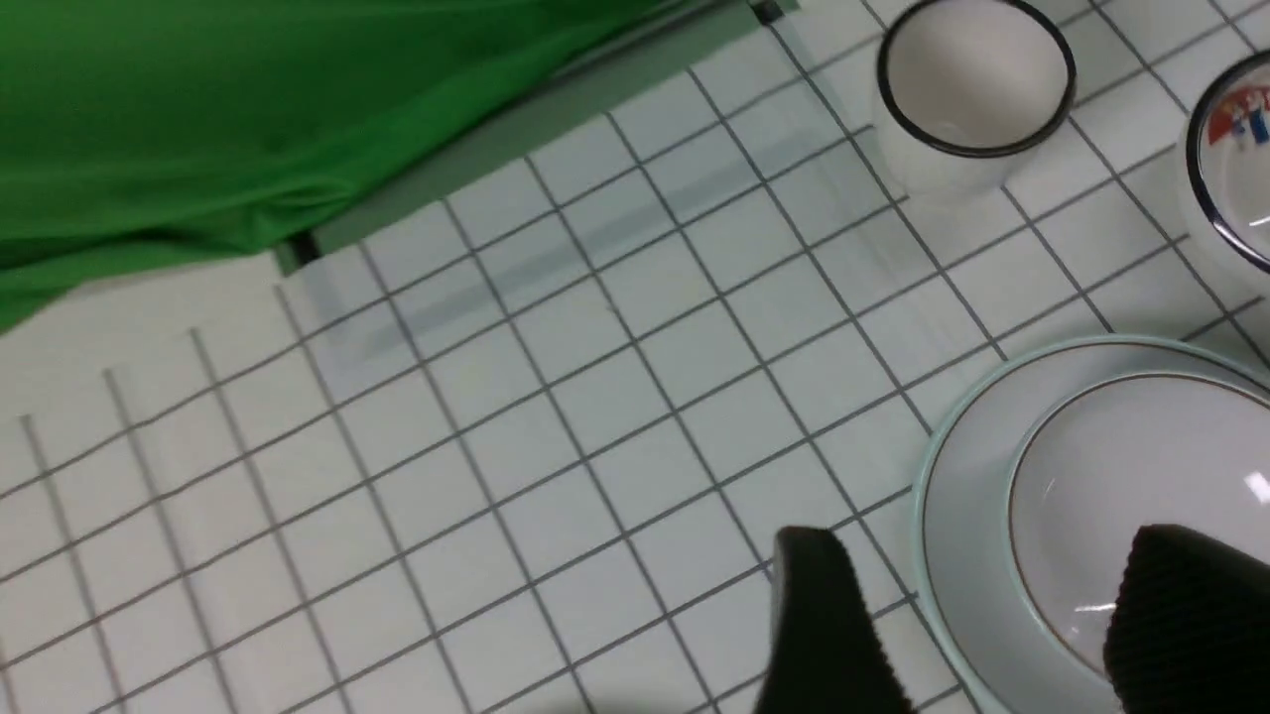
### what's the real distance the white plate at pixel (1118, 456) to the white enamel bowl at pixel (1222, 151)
around 13.1 centimetres

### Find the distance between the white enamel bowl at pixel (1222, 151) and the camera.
around 36.2 centimetres

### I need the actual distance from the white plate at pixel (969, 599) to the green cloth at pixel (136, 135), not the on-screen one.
around 40.3 centimetres

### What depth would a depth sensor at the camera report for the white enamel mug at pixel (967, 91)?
around 36.1 centimetres

